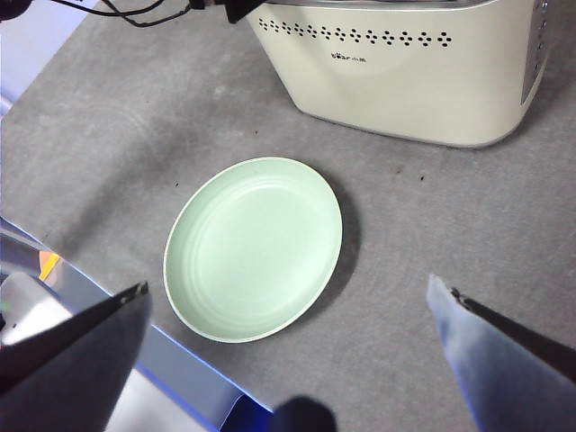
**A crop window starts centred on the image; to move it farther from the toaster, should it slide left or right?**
left

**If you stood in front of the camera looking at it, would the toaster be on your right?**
no

